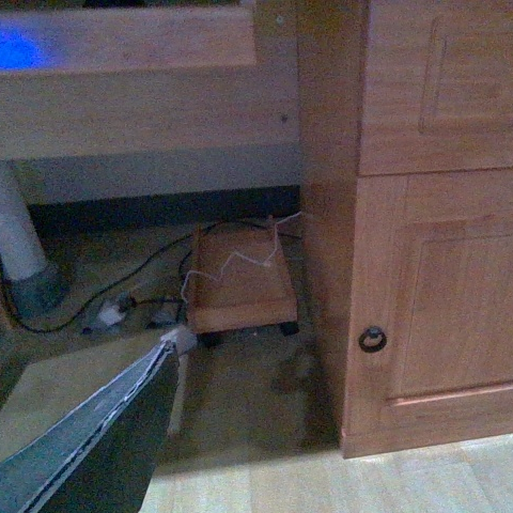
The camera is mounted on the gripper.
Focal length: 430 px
In the image from the wrist camera, what shift lines the gripper up on the drawer at (456, 70), in cm? -> right by 13.5 cm, up by 2.3 cm
